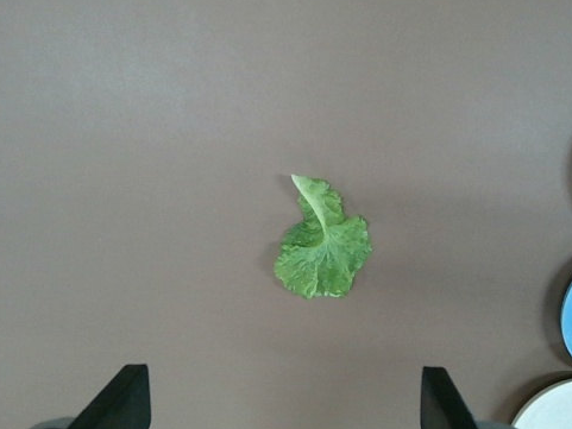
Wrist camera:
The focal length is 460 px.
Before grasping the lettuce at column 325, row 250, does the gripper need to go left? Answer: No
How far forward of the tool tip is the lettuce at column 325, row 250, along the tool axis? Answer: About 16.7 inches along the axis.
